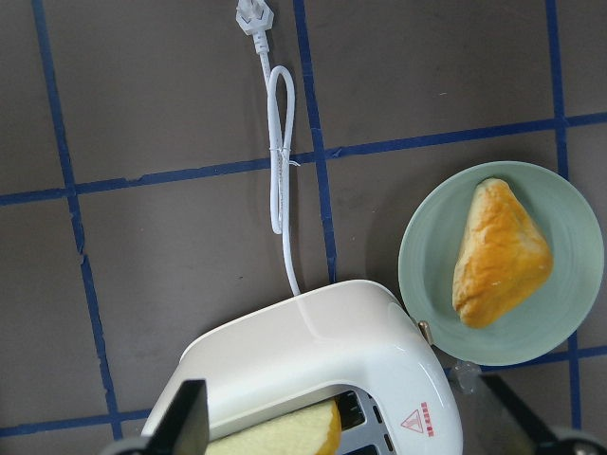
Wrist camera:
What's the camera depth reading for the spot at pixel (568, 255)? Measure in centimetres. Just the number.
43.7
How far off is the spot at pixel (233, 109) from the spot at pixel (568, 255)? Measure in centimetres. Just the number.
36.1
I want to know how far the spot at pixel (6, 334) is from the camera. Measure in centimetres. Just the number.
44.8
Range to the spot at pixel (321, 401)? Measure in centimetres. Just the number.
29.8
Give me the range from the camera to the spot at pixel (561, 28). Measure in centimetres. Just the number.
41.7
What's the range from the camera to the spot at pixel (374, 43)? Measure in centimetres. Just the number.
41.6
